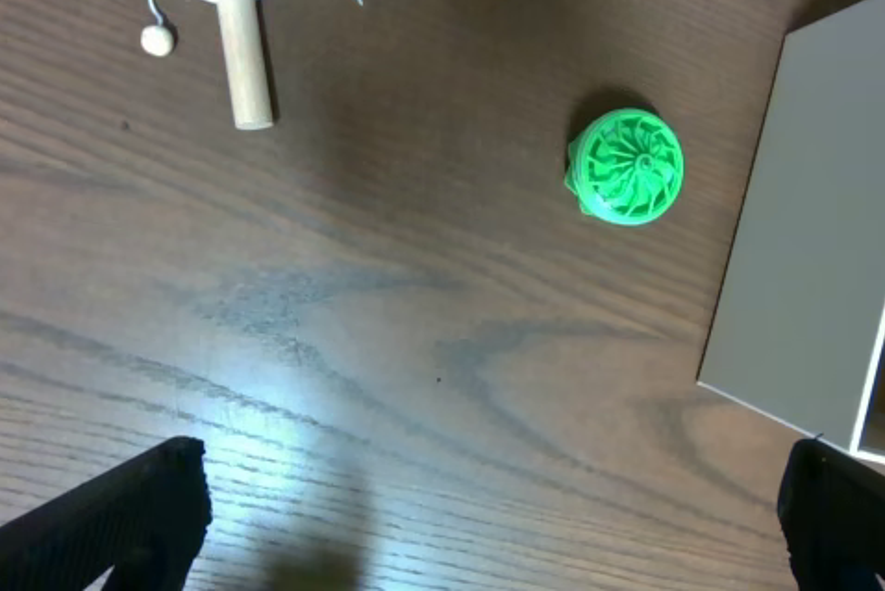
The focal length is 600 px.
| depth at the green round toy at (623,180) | 26.4 cm |
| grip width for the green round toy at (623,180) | 5.0 cm |
